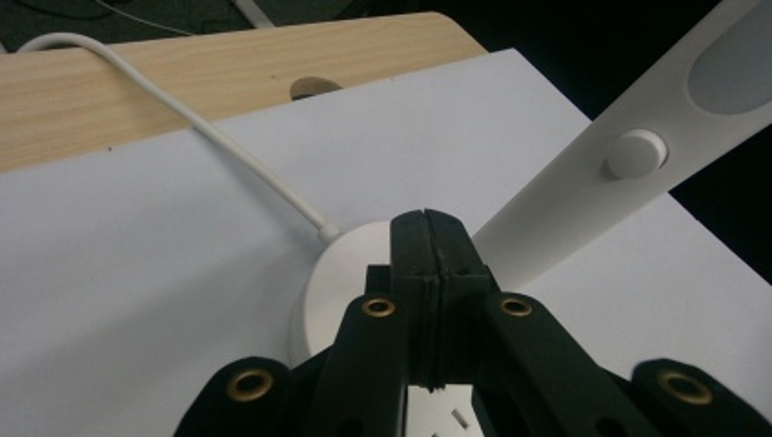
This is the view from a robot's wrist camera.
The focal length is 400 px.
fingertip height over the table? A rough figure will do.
I'd estimate 10 cm.
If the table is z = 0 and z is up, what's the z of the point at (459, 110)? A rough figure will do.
It's 2 cm up.
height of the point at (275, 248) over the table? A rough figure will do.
It's 2 cm up.
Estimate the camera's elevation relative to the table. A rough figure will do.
It's 19 cm up.
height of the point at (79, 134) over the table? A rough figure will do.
Its height is 0 cm.
